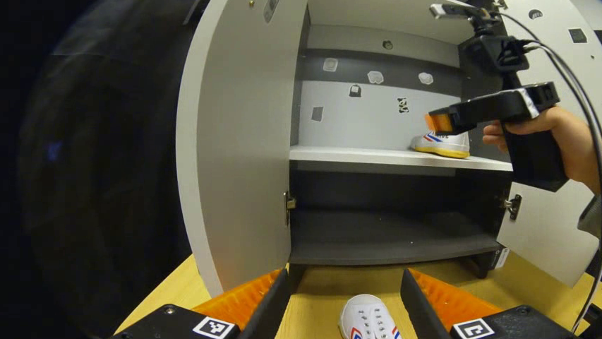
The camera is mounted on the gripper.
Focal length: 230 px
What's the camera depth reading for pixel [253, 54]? 15.4 centimetres
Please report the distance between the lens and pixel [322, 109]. 57.6 centimetres
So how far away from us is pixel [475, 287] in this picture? 31.0 centimetres
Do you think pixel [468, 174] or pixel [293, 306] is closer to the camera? pixel [293, 306]
